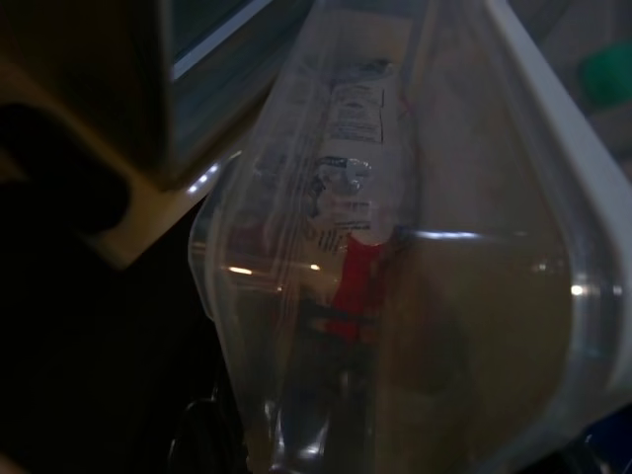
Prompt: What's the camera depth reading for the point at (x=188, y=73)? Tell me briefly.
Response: Seen from the camera, the point at (x=188, y=73) lies at a depth of 459 mm.

